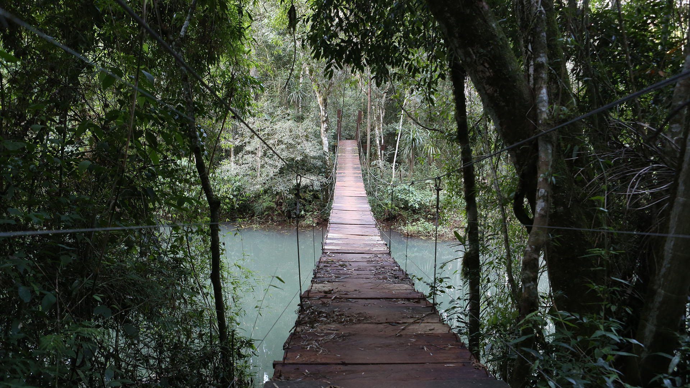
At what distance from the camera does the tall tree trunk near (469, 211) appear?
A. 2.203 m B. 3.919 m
B. 3.919 m
